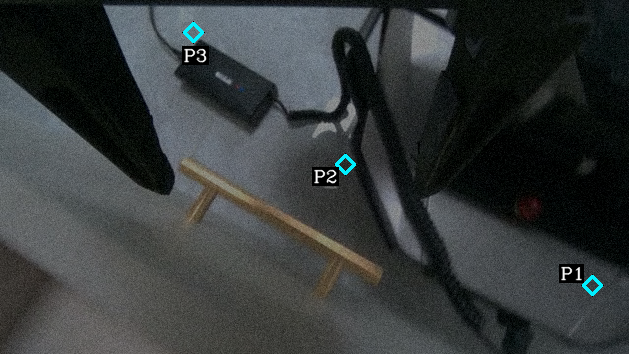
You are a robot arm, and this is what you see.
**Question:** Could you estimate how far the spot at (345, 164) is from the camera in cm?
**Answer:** 72.9 cm

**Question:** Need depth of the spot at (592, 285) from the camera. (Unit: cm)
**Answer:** 42.3 cm

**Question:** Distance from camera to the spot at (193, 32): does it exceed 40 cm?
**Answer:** yes

